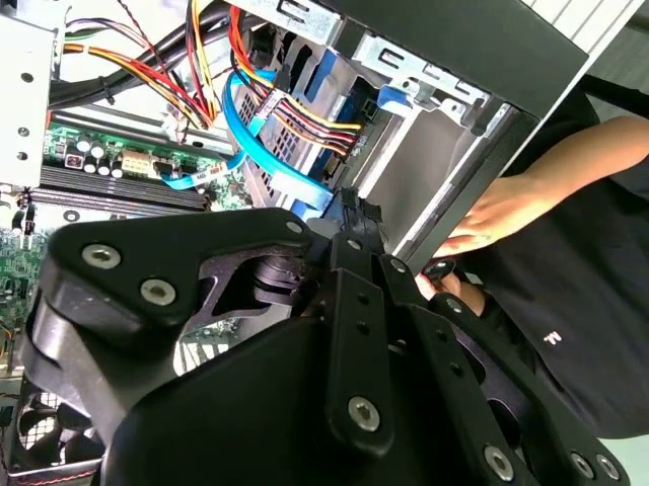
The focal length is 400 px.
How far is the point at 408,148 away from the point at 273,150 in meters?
0.10

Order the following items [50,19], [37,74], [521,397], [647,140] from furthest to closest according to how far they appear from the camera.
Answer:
1. [647,140]
2. [50,19]
3. [37,74]
4. [521,397]

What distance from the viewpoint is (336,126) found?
195 millimetres

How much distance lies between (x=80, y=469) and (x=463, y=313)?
0.35 meters

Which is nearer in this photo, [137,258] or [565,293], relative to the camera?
[137,258]

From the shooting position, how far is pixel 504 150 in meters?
0.23

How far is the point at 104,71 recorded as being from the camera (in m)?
0.28

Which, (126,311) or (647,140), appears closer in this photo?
(126,311)

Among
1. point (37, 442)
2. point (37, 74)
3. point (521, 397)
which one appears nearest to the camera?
point (521, 397)

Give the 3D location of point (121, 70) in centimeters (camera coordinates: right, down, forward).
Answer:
(-12.1, -10.2, 23.8)

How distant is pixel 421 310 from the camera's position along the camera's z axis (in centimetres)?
9.8

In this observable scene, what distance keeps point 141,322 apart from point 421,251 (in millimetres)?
219

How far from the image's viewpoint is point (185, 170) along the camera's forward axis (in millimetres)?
334

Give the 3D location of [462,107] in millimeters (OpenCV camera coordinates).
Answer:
(74, -71, 212)

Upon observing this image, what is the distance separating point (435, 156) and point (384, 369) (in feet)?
0.70

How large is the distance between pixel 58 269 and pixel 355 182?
18.4 cm

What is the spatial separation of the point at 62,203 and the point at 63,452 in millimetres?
211

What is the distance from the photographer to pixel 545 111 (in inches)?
8.45

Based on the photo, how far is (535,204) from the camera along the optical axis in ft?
1.72

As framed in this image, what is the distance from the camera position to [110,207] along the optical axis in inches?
13.06

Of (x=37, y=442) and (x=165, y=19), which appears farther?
(x=37, y=442)

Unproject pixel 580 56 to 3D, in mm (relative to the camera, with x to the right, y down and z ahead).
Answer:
(128, -92, 198)

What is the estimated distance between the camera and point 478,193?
0.24 m
